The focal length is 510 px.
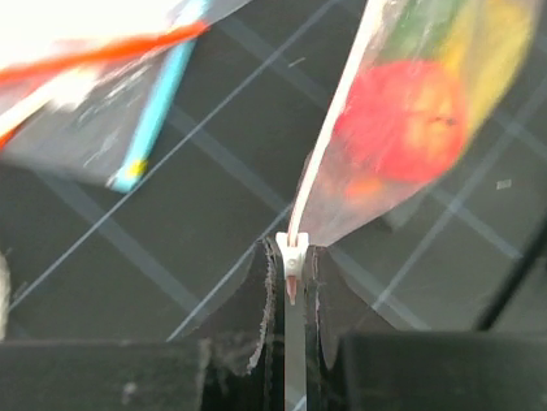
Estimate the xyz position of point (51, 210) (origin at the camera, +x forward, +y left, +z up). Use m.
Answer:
(0.428, 0.181, -0.004)

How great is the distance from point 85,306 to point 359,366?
1.331 feet

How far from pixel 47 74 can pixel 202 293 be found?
236 mm

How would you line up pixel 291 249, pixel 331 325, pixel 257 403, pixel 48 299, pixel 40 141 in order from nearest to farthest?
pixel 257 403
pixel 331 325
pixel 291 249
pixel 48 299
pixel 40 141

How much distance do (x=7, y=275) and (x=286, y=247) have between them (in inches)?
13.73

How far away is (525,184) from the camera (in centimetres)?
45.1

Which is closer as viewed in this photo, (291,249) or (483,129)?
(291,249)

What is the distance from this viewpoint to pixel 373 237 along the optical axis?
431 mm

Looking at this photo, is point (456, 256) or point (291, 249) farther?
point (456, 256)

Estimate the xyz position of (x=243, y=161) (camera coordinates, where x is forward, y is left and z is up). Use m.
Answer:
(0.447, 0.025, 0.038)

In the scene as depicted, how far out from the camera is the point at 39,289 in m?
0.409

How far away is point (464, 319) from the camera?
41.4 centimetres

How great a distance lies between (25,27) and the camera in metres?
0.469

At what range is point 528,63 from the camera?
0.490m

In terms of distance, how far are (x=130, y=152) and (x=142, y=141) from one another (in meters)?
0.014

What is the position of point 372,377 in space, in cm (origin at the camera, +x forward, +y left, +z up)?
(3.4, -0.7, -1.2)

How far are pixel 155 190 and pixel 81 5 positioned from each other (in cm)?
19.4

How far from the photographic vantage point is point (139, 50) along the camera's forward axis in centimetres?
46.4

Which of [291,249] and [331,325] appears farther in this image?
[291,249]

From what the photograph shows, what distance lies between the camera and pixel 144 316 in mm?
406

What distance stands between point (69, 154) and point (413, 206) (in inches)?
11.74

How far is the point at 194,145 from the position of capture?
0.450 m

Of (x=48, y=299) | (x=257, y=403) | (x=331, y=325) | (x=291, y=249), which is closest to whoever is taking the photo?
(x=257, y=403)
